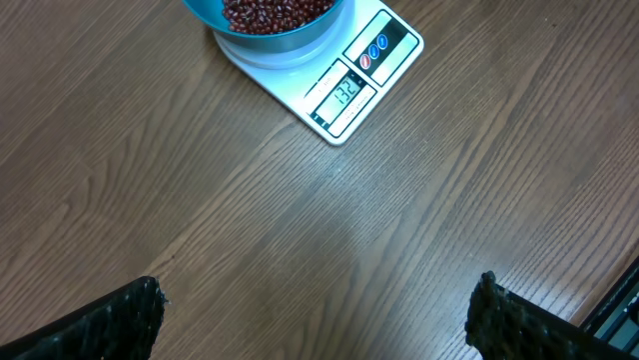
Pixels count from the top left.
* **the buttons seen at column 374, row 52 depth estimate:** 0.344 m.
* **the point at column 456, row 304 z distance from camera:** 0.329 m.
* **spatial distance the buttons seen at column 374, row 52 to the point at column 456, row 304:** 0.275 m.
